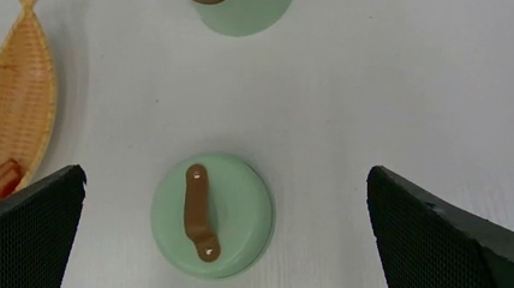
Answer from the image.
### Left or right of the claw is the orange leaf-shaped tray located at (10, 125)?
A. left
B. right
A. left

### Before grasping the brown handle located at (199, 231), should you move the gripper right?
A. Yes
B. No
B. No

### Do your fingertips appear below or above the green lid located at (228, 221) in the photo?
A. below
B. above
B. above

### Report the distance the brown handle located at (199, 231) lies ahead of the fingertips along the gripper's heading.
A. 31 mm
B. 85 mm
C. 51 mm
B. 85 mm

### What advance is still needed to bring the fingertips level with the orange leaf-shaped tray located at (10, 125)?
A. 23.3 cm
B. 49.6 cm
A. 23.3 cm

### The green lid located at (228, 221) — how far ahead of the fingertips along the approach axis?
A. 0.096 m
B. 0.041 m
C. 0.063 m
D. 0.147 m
A. 0.096 m

